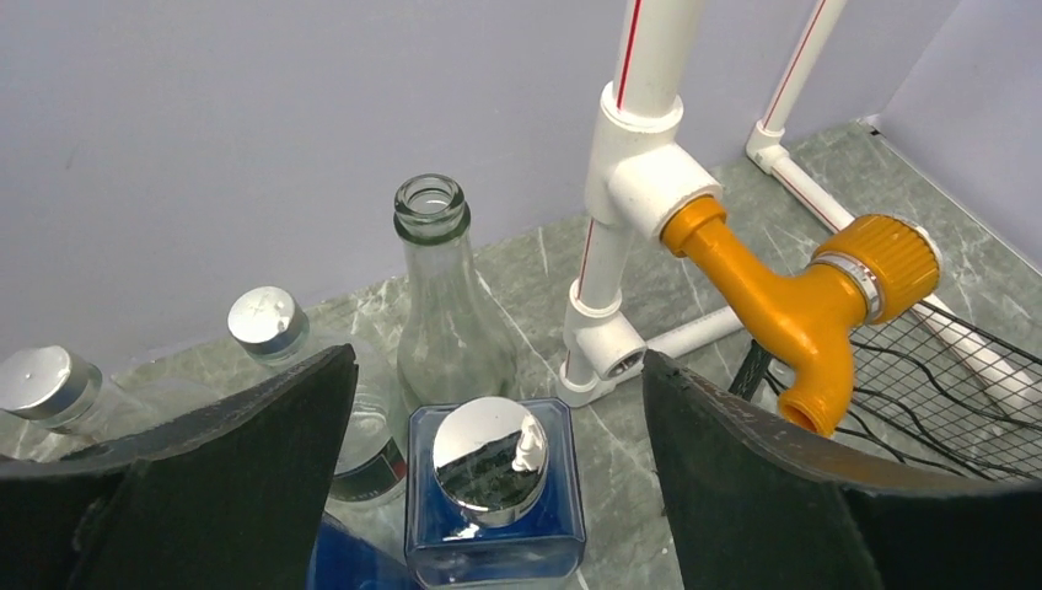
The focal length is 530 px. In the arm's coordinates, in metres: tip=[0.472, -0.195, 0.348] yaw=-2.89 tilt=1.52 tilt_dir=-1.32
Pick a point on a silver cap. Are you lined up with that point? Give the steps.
Silver cap: at (489, 451)
Going straight down, the gripper lands at: (498, 389)
Error right in the image ≈ -0.002 m
Error up in the image ≈ -0.019 m
Image right, in the arm's axes = (cos(yaw), sin(yaw)) = (cos(-2.89), sin(-2.89)) = (-0.969, -0.249)
Image up, in the arm's axes = (-sin(yaw), cos(yaw)) = (0.249, -0.969)
Move = error right × image right + error up × image up = -0.002 × (-0.969, -0.249) + (-0.019) × (0.249, -0.969) = (-0.003, 0.019) m
New position = tip + move = (0.472, -0.195) + (-0.003, 0.019) = (0.469, -0.176) m
Distance to move = √((-0.003)² + 0.019²) = 0.019 m
Lined up (within 0.02 m)? 0.019 < 0.02, so yes
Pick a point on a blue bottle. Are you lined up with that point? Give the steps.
Blue bottle: at (493, 503)
Going straight down, the gripper lands at: (498, 389)
Error right in the image ≈ 0.000 m
Error up in the image ≈ -0.032 m
Image right, in the arm's axes = (cos(yaw), sin(yaw)) = (cos(-2.89), sin(-2.89)) = (-0.969, -0.249)
Image up, in the arm's axes = (-sin(yaw), cos(yaw)) = (0.249, -0.969)
Move = error right × image right + error up × image up = 0.000 × (-0.969, -0.249) + (-0.032) × (0.249, -0.969) = (-0.008, 0.031) m
New position = tip + move = (0.472, -0.195) + (-0.008, 0.031) = (0.464, -0.164) m
Distance to move = √((-0.008)² + 0.031²) = 0.032 m
Lined up (within 0.02 m)? 0.032 ≥ 0.02, so no
